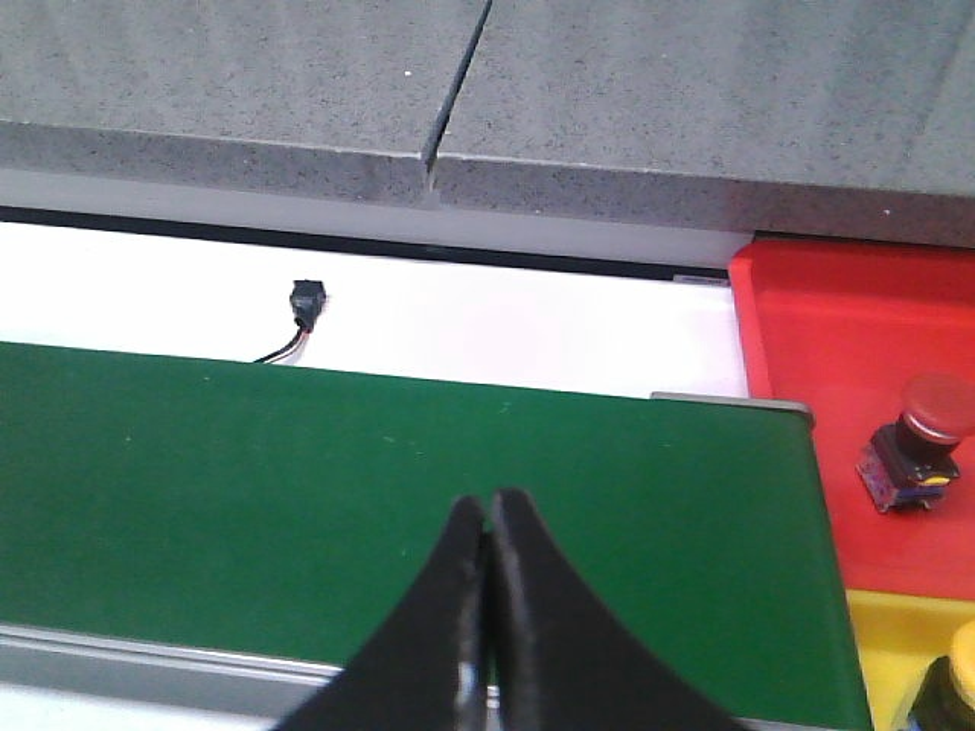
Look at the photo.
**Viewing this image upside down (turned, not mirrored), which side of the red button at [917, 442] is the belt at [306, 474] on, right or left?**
right

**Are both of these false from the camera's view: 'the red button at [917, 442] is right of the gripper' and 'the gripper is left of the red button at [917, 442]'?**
no

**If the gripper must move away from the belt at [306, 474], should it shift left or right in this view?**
right

